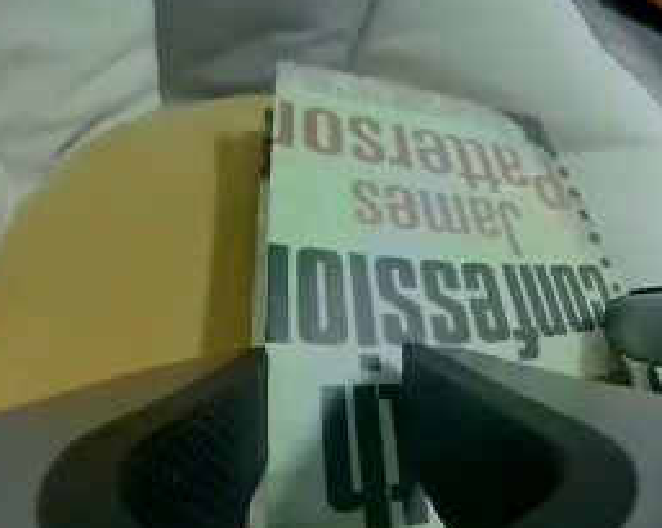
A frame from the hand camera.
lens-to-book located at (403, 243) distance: 0.125 metres
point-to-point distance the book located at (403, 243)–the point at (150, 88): 0.208 metres
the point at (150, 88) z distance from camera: 0.229 metres
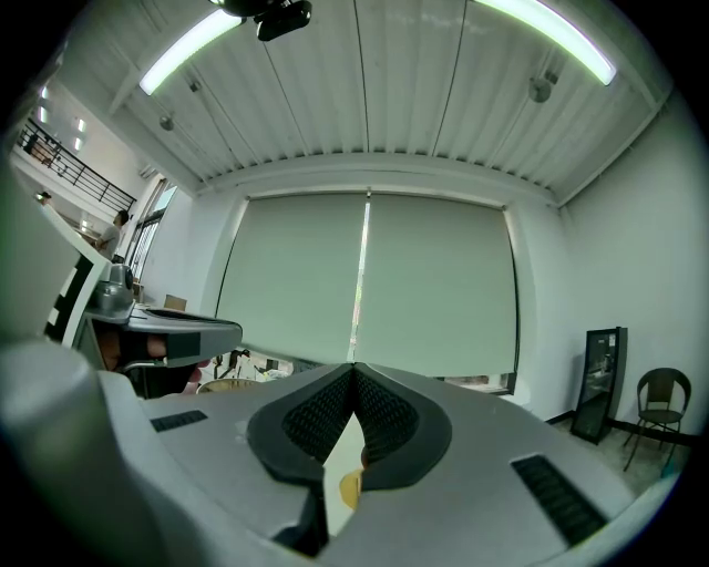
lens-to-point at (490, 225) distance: 1.578 metres
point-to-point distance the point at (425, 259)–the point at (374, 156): 1.291 metres
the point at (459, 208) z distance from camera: 1.664 metres
